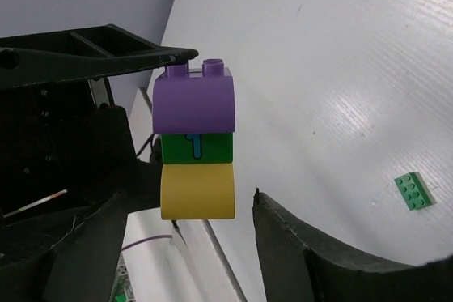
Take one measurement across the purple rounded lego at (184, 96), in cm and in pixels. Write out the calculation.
Actual span ~ 3.1 cm
Opposite edges: (153, 97), (234, 95)
Apparent span = sqrt((234 - 153)**2 + (97 - 95)**2) = 81 px
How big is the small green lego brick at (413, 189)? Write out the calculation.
Actual span ~ 3.2 cm
Opposite edges: (405, 174), (422, 207)
Apparent span = sqrt((422 - 405)**2 + (207 - 174)**2) = 37 px
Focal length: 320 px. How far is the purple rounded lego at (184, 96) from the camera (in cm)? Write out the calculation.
Depth = focal length * actual span / apparent span = 320 * 3.1 / 81 = 12.2 cm
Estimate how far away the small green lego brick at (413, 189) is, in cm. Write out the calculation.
Depth = focal length * actual span / apparent span = 320 * 3.2 / 37 = 27.7 cm
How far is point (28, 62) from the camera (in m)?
0.135
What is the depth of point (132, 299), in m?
0.989
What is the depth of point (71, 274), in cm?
8.8
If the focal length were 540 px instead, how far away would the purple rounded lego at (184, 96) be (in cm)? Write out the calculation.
Depth = focal length * actual span / apparent span = 540 * 3.1 / 81 = 20.7 cm
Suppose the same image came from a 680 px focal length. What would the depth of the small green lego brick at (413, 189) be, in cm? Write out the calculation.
Depth = focal length * actual span / apparent span = 680 * 3.2 / 37 = 58.8 cm
